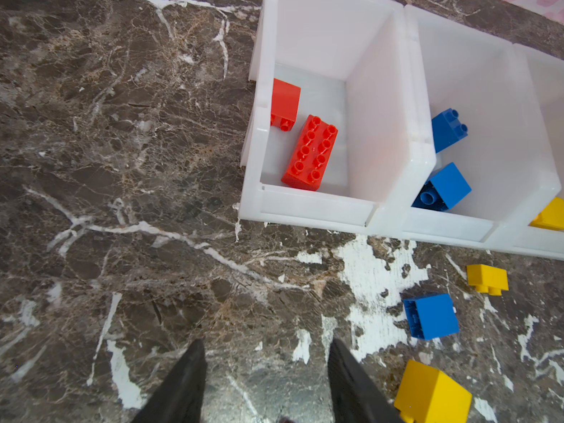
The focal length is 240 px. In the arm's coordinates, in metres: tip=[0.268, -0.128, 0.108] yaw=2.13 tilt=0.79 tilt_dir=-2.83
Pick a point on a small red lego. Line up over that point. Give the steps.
Small red lego: at (285, 92)
Spot straight below the gripper: (232, 324)
Offset right in the image ~ 0.042 m
Offset up in the image ~ 0.194 m
Image right, in the arm's axes = (cos(yaw), sin(yaw)) = (cos(2.13), sin(2.13)) = (-0.531, 0.848)
Image up, in the arm's axes = (-sin(yaw), cos(yaw)) = (-0.848, -0.531)
Move = offset right * image right + offset up * image up = 0.042 * (-0.531, 0.848) + 0.194 * (-0.848, -0.531) = (-0.187, -0.067) m
Target = tip + move = (0.268, -0.128) + (-0.187, -0.067) = (0.081, -0.195) m
Distance to move = sqrt((-0.187)**2 + (-0.067)**2) = 0.199 m
Lined up before moving (within 0.02 m)? 0.199 >= 0.02, so no
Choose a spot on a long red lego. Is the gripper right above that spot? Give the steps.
Long red lego: at (304, 172)
Spot straight below the gripper: (232, 324)
Offset right in the image ~ 0.057 m
Offset up in the image ~ 0.116 m
Image right, in the arm's axes = (cos(yaw), sin(yaw)) = (cos(2.13), sin(2.13)) = (-0.531, 0.848)
Image up, in the arm's axes = (-sin(yaw), cos(yaw)) = (-0.848, -0.531)
Move = offset right * image right + offset up * image up = 0.057 * (-0.531, 0.848) + 0.116 * (-0.848, -0.531) = (-0.129, -0.013) m
Target = tip + move = (0.268, -0.128) + (-0.129, -0.013) = (0.139, -0.141) m
Distance to move = sqrt((-0.129)**2 + (-0.013)**2) = 0.130 m
Lined up (within 0.02 m)? 0.130 >= 0.02, so no
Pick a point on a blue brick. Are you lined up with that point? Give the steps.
Blue brick: at (431, 316)
Spot straight below the gripper: (232, 324)
Offset right in the image ~ 0.173 m
Offset up in the image ~ 0.001 m
Image right, in the arm's axes = (cos(yaw), sin(yaw)) = (cos(2.13), sin(2.13)) = (-0.531, 0.848)
Image up, in the arm's axes = (-sin(yaw), cos(yaw)) = (-0.848, -0.531)
Move = offset right * image right + offset up * image up = 0.173 * (-0.531, 0.848) + 0.001 * (-0.848, -0.531) = (-0.093, 0.146) m
Target = tip + move = (0.268, -0.128) + (-0.093, 0.146) = (0.175, 0.018) m
Distance to move = sqrt((-0.093)**2 + 0.146**2) = 0.173 m
Lined up (within 0.02 m)? 0.173 >= 0.02, so no
